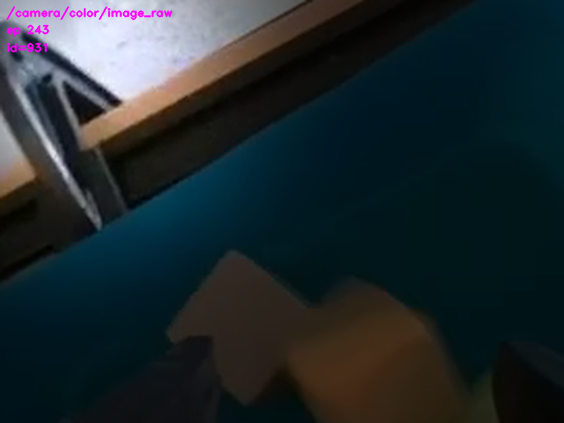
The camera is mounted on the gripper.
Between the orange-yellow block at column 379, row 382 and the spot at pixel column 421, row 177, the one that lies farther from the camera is the spot at pixel column 421, row 177.
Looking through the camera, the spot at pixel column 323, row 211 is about 8 inches away.
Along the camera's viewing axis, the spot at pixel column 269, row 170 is 6 inches out.
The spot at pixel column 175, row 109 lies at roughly 8 inches from the camera.
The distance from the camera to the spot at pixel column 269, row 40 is 8 inches.
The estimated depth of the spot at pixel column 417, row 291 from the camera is 8 inches.
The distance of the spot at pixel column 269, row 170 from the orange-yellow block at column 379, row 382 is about 2 inches.
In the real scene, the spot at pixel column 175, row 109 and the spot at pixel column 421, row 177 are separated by 3 inches, point to point.
